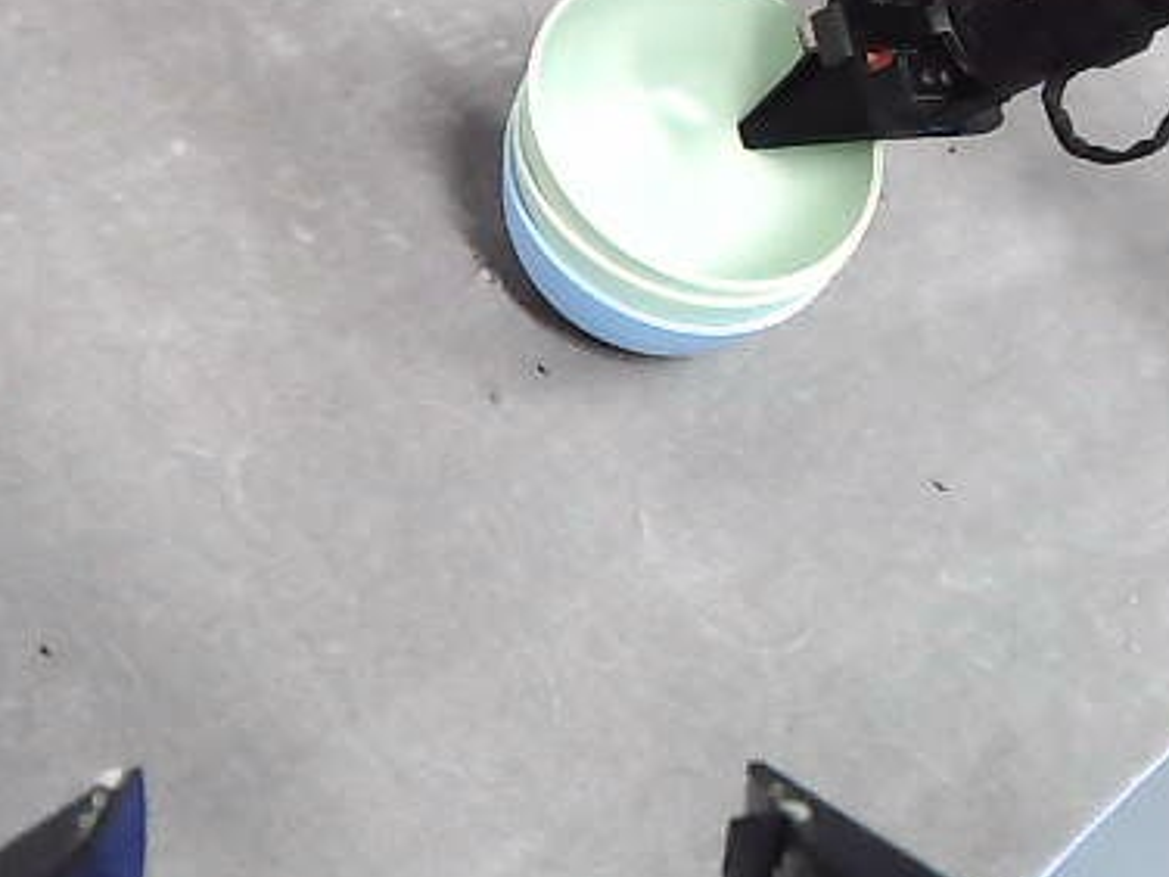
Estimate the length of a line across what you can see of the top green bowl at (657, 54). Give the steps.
Real size ≈ 14.3 cm
Opposite edges: (545, 21), (863, 233)
Size in pixels = √((863 − 545)² + (233 − 21)²) = 382 px
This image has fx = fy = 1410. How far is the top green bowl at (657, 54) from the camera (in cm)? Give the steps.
Depth = focal length × real size / size in pixels = 1410 × 14.3 / 382 = 52.8 cm
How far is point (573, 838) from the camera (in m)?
0.470
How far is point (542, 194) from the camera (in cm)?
51.3
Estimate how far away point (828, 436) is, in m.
0.574
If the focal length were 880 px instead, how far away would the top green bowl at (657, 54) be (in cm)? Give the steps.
Depth = focal length × real size / size in pixels = 880 × 14.3 / 382 = 32.9 cm
